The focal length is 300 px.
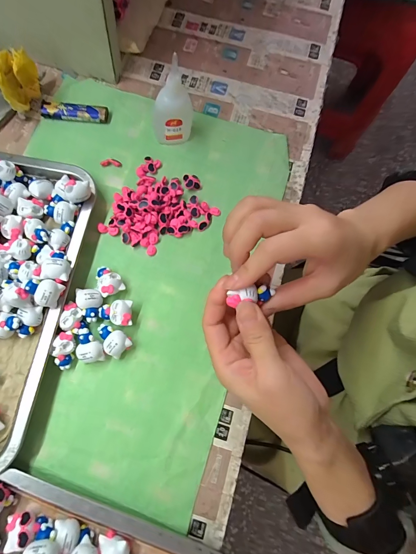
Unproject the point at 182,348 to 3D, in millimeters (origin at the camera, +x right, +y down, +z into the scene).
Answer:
(-29, 72, 296)

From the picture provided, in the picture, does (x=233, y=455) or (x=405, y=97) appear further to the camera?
(x=405, y=97)

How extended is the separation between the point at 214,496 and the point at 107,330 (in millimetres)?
178

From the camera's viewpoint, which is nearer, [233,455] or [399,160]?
[233,455]

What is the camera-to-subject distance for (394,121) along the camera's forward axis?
145.7cm

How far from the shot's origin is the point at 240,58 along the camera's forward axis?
410 mm

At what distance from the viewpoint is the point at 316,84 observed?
1.353 ft

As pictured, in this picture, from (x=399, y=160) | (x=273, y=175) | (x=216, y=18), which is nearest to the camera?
(x=273, y=175)

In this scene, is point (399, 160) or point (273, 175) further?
point (399, 160)

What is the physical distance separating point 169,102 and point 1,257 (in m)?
0.235

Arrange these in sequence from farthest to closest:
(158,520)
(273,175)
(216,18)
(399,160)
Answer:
(399,160), (216,18), (273,175), (158,520)

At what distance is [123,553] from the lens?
0.228 m

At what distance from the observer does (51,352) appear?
0.855 feet

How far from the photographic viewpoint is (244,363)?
0.215 m

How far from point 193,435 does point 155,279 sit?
0.155 meters

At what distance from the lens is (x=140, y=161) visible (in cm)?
34.3

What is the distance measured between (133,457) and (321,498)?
15.4cm

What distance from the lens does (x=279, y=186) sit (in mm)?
361

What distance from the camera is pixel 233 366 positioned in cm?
21.2

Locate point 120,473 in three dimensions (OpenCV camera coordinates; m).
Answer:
(-0.082, 0.179, 0.258)

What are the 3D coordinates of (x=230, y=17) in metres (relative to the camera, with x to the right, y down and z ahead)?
(0.026, -0.361, 0.425)

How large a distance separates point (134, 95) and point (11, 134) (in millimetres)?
160

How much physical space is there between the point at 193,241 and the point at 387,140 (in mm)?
1478
